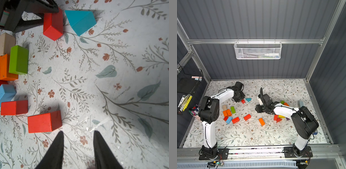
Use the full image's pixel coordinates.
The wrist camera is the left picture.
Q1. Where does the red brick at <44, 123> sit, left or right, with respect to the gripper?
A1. left

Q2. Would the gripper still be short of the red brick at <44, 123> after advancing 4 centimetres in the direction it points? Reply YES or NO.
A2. YES

